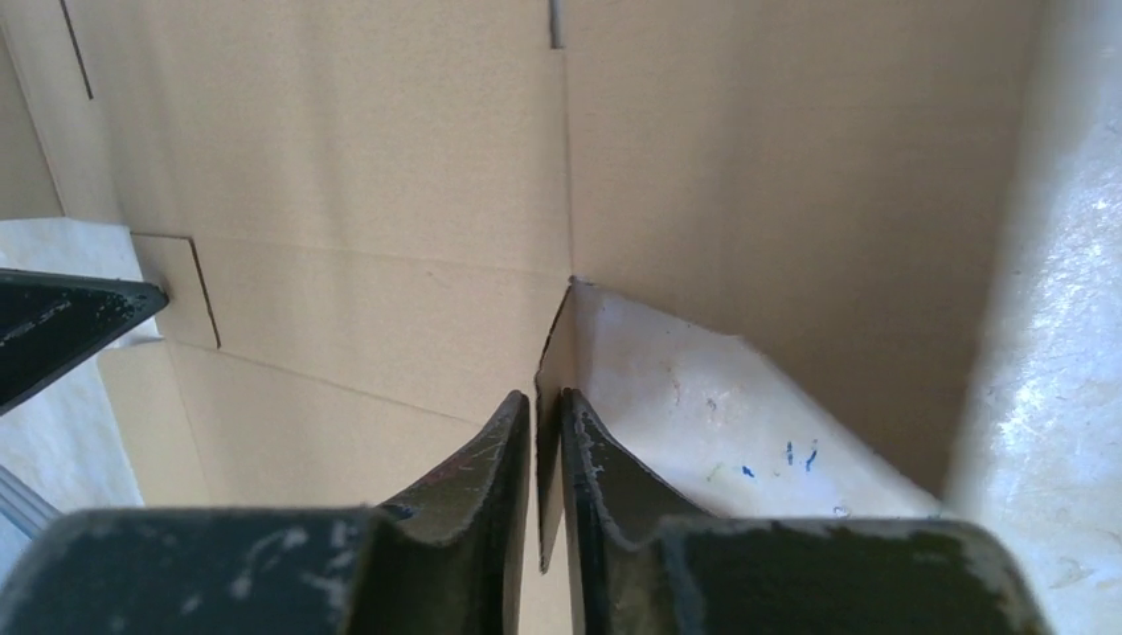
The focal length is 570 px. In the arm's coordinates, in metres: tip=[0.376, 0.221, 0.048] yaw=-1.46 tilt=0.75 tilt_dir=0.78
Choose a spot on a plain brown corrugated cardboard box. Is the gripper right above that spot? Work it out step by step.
Plain brown corrugated cardboard box: at (741, 159)
Where the gripper would land: (597, 363)
Offset right in the image: about 0.038 m
Offset up in the image: about 0.061 m
Image right, in the arm's axes = (cos(yaw), sin(yaw)) = (cos(-1.46), sin(-1.46)) = (0.111, -0.994)
Image up, in the arm's axes = (-sin(yaw), cos(yaw)) = (0.994, 0.111)
Move = offset right * image right + offset up * image up = 0.038 * (0.111, -0.994) + 0.061 * (0.994, 0.111) = (0.065, -0.031) m
Target = tip + move = (0.376, 0.221) + (0.065, -0.031) = (0.441, 0.190) m
Distance to move = sqrt(0.065^2 + (-0.031)^2) = 0.072 m
Lined up (within 0.02 m)? 0.072 >= 0.02, so no
